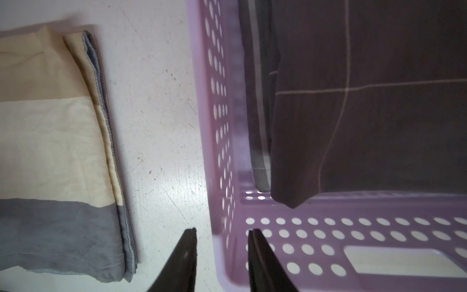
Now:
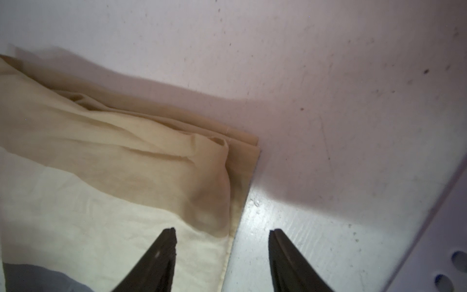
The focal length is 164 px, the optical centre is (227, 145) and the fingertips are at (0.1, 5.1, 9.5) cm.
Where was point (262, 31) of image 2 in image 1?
out of view
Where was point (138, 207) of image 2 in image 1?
[33, 103]
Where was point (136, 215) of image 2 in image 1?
[34, 109]
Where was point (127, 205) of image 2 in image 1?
[27, 104]
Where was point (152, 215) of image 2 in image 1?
[43, 106]
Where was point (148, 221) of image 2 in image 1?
[43, 111]
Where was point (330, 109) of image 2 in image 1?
out of view
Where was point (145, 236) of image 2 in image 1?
[46, 123]
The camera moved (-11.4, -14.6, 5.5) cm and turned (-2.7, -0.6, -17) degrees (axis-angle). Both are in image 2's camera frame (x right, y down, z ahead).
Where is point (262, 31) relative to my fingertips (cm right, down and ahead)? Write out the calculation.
Same point in image 1: out of view, so can't triangulate
Depth by eye ≈ 9.5 cm
Right of the camera ≈ 2.0 cm
Down from the camera ≈ -6.2 cm
Offset = (right, down, depth) - fingertips = (2.0, -6.2, 9.5) - (0.1, 5.1, 9.5) = (1.9, -11.3, 0.0) cm
Would the fingertips close on that exact spot? no
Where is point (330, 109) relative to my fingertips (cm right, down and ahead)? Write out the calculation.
Same point in image 1: out of view, so can't triangulate
Depth by eye ≈ 9.6 cm
Right of the camera = (x - centre x) × depth / focal length = (330 - 227) × 9.6 / 164 = 6.0 cm
Down from the camera = (y - centre y) × depth / focal length = (109 - 145) × 9.6 / 164 = -2.1 cm
Offset = (right, down, depth) - fingertips = (6.0, -2.1, 9.6) - (0.1, 5.1, 9.5) = (5.9, -7.2, 0.1) cm
Would the fingertips close on that exact spot? no
